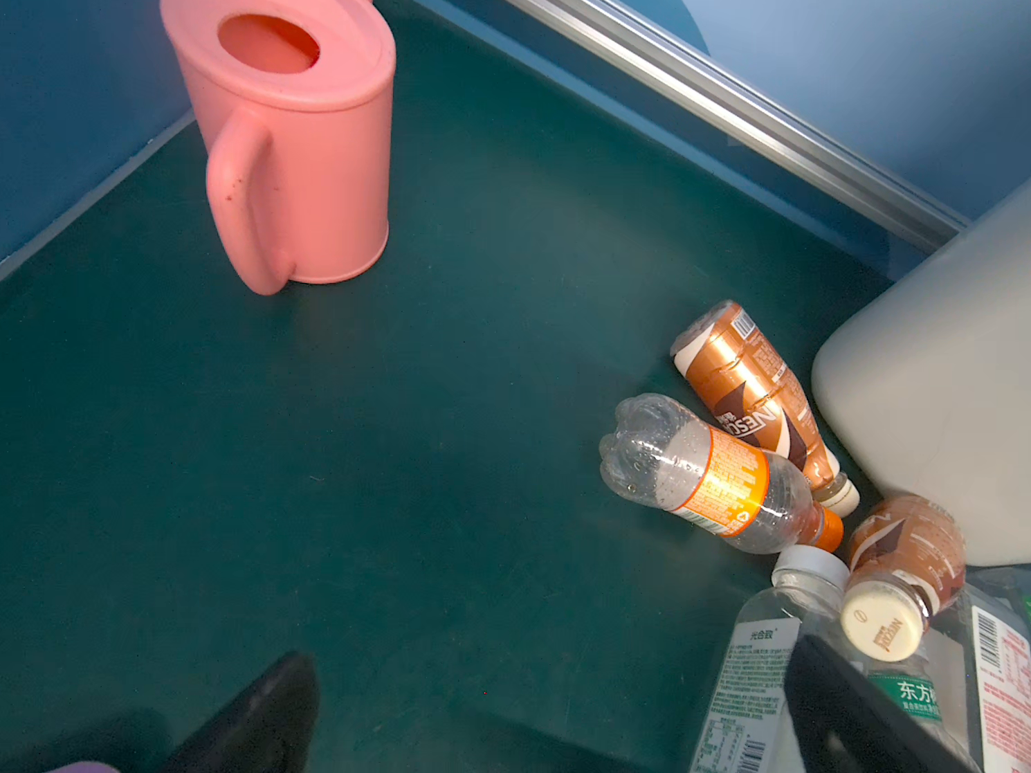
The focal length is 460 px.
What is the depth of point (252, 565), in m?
0.222
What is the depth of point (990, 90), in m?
0.371
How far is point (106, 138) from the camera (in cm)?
27.9
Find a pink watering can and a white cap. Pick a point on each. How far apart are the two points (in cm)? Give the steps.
Pink watering can: at (279, 33), depth ≈ 21.4 cm
White cap: at (879, 619), depth ≈ 22.4 cm
Difference in the image plane ≈ 38.4 cm
Depth difference = 22.4 - 21.4 = 1.0 cm
Distance = sqrt(difference in the image plane^2 + depth difference^2) = sqrt(38.4^2 + 1.0^2) = 38.4 cm
